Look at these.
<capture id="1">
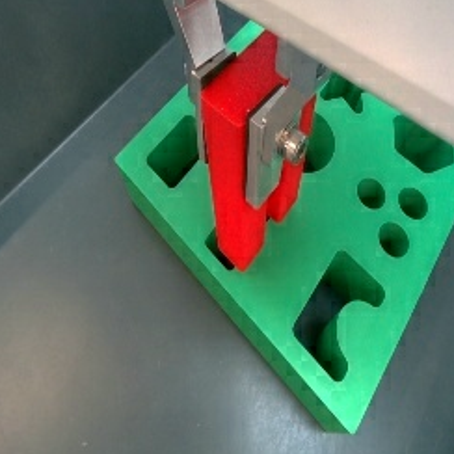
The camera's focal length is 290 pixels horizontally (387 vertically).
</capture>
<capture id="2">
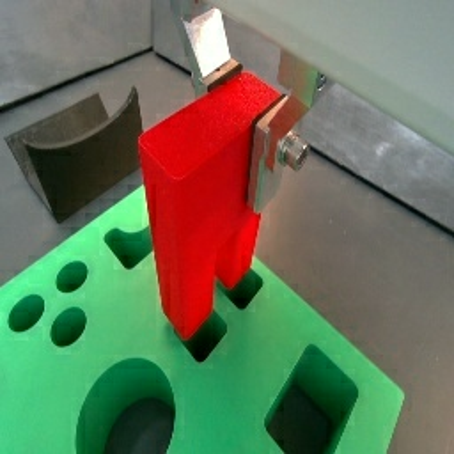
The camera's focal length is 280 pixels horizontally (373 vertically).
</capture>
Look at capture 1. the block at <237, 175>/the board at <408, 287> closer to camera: block
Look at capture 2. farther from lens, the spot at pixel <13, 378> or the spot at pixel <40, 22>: spot at pixel <40, 22>
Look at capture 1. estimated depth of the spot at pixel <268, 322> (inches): 7.6
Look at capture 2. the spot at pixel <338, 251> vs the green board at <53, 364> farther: spot at pixel <338, 251>
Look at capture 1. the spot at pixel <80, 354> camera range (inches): 9.1
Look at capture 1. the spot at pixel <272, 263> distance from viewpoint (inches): 8.2
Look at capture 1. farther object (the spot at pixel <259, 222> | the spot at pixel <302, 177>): spot at pixel <302, 177>
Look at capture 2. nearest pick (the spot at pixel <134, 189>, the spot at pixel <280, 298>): spot at pixel <280, 298>
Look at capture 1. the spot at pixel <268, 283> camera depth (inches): 8.0
